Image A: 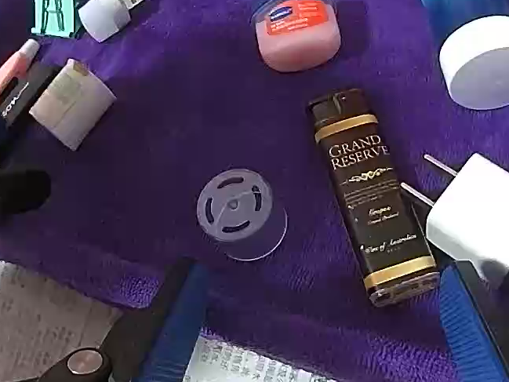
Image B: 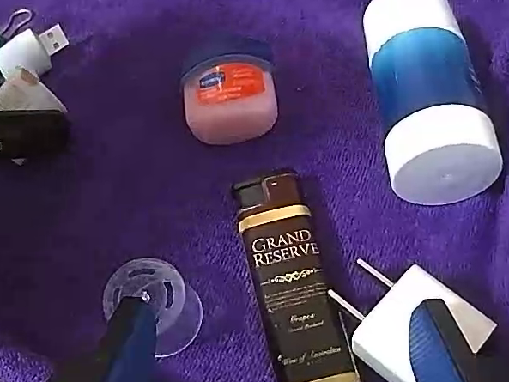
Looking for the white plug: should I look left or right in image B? Right.
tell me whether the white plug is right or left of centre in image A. Right.
